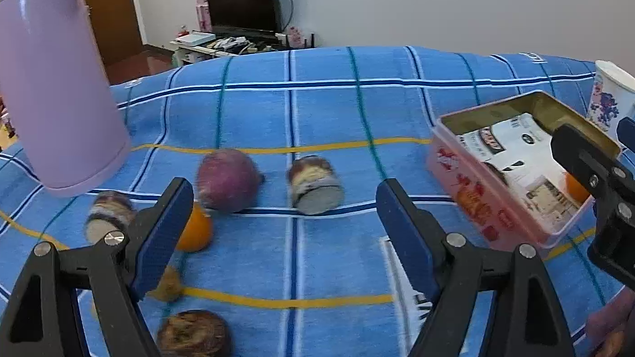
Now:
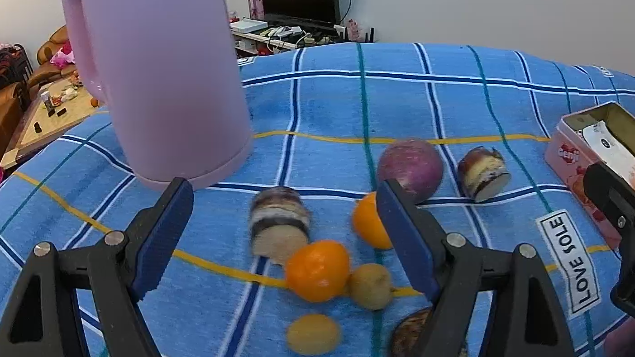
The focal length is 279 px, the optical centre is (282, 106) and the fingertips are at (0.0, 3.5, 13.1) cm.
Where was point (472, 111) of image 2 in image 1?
[337, 116]
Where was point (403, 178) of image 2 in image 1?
[203, 187]
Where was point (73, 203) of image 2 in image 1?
out of view
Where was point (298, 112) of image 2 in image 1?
[167, 127]
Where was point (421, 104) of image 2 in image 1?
[277, 112]
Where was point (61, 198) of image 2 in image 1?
out of view
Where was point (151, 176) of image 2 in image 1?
[50, 184]
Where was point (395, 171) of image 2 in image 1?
[199, 180]
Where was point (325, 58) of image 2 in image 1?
[195, 74]
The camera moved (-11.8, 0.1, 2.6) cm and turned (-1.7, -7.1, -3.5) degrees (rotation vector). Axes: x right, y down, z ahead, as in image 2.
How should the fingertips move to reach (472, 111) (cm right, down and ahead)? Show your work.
In image 1: (337, 116)
Lens distortion: too large to triangulate
Depth: about 25.7 cm
Right of the camera: about 21.0 cm
Down from the camera: about 0.5 cm
Offset = (right, down, depth) - fingertips = (21.0, 0.5, 25.7) - (0.0, 3.5, 13.1) = (21.0, -3.0, 12.6) cm
Is that point where the fingertips would close? no
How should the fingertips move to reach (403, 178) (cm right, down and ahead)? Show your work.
In image 1: (203, 187)
Lens distortion: too large to triangulate
Depth: about 17.3 cm
Right of the camera: about 8.2 cm
Down from the camera: about 4.8 cm
Offset = (right, down, depth) - fingertips = (8.2, 4.8, 17.3) - (0.0, 3.5, 13.1) = (8.2, 1.3, 4.2) cm
Is that point where the fingertips would close? no
